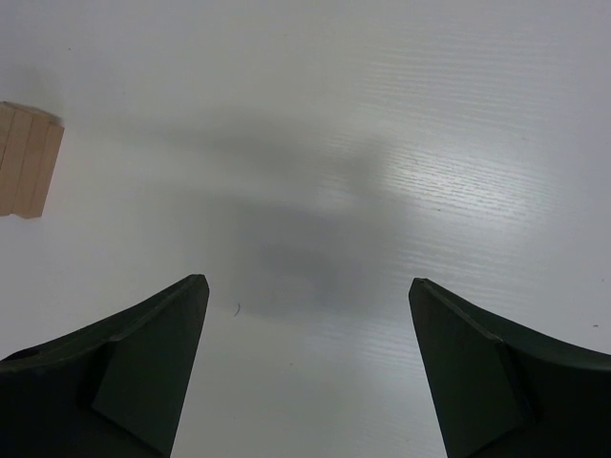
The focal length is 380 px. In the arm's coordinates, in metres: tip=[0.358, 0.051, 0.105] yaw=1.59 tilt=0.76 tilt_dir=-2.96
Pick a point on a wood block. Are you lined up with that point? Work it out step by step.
Wood block: at (36, 140)
Spot straight below the gripper: (332, 245)
Error right in the image ≈ -0.210 m
Error up in the image ≈ 0.074 m
Image right, in the arm's axes = (cos(yaw), sin(yaw)) = (cos(1.59), sin(1.59)) = (-0.019, 1.000)
Image up, in the arm's axes = (-sin(yaw), cos(yaw)) = (-1.000, -0.019)
Move = error right · image right + error up · image up = -0.210 · (-0.019, 1.000) + 0.074 · (-1.000, -0.019) = (-0.070, -0.211) m
Target = tip + move = (0.358, 0.051) + (-0.070, -0.211) = (0.288, -0.160) m
Distance to move = √((-0.070)² + (-0.211)²) = 0.222 m
Lined up (within 0.02 m)? 0.222 ≥ 0.02, so no
